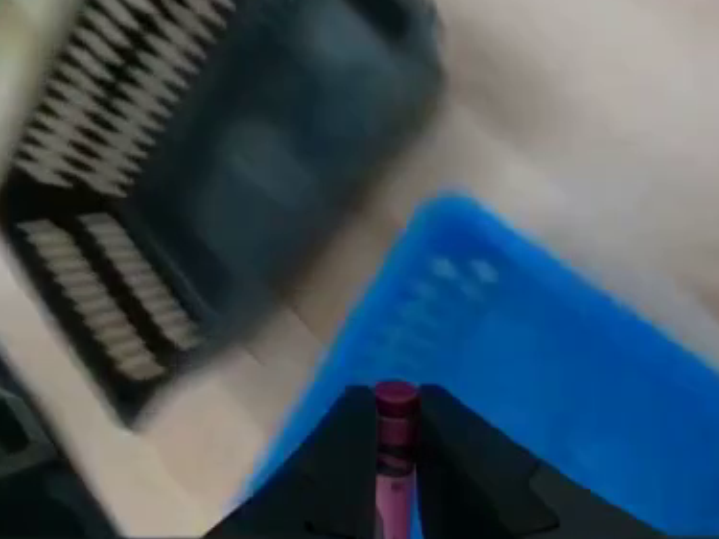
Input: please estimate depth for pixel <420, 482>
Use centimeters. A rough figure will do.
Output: Approximately 10 centimeters.
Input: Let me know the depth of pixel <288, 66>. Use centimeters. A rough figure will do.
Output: I'd estimate 22 centimeters.
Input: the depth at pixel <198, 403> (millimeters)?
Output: It's 246 millimeters away.
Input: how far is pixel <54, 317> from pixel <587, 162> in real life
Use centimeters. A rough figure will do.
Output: roughly 18 centimeters
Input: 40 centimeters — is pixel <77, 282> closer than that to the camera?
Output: yep
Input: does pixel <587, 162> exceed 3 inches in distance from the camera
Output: yep
